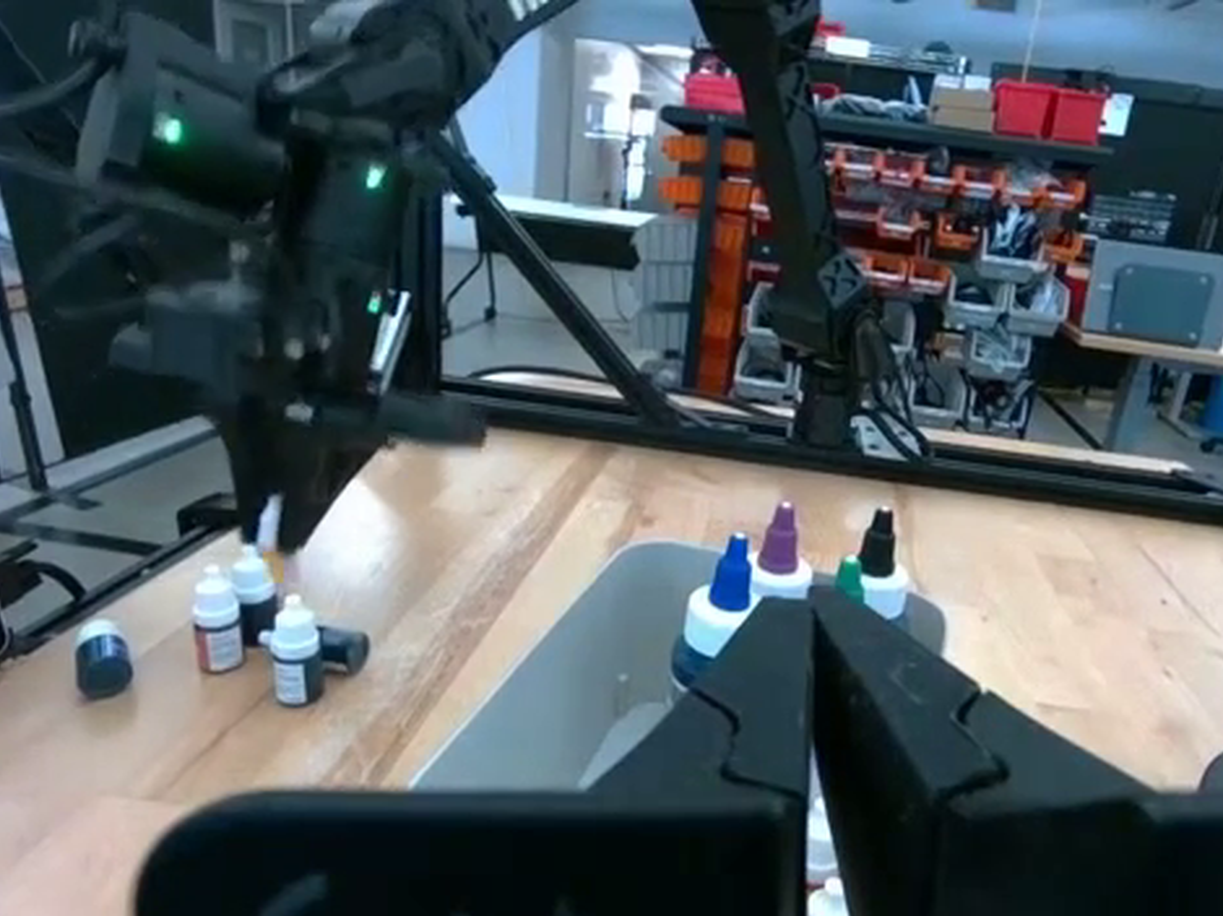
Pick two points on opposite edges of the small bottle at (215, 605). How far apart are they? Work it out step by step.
Physical size ≈ 4.8 cm
Edge pixels: (213, 565), (221, 672)
Size in the image = sqrt((221 - 213)^2 + (672 - 565)^2) = 107 px
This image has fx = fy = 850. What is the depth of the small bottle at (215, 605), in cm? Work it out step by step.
Distance from the camera = focal length * physical size / size in the image = 850 * 4.8 / 107 = 38.1 cm
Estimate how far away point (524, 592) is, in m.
0.475
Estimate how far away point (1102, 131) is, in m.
2.067
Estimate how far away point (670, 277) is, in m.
2.827
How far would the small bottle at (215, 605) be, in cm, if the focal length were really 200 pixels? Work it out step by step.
Distance from the camera = focal length * physical size / size in the image = 200 * 4.8 / 107 = 9.0 cm
